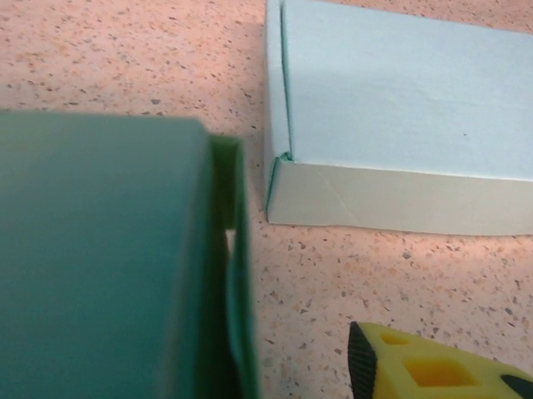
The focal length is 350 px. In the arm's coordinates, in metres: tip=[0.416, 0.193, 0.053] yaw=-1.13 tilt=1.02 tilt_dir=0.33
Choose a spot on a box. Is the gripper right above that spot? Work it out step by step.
Box: at (409, 122)
Going straight down, the gripper lands at: (272, 363)
Gap right in the image ~ 0.048 m
Gap up in the image ~ 0.085 m
Image right, in the arm's axes = (cos(yaw), sin(yaw)) = (cos(-1.13), sin(-1.13)) = (0.427, -0.904)
Image up, in the arm's axes = (-sin(yaw), cos(yaw)) = (0.904, 0.427)
Move = gap right * image right + gap up * image up = 0.048 * (0.427, -0.904) + 0.085 * (0.904, 0.427) = (0.097, -0.007) m
Goal = tip + move = (0.416, 0.193) + (0.097, -0.007) = (0.513, 0.186) m
Length of the move = sqrt(0.097**2 + (-0.007)**2) = 0.097 m
Lined up (within 0.02 m)? 0.097 >= 0.02, so no
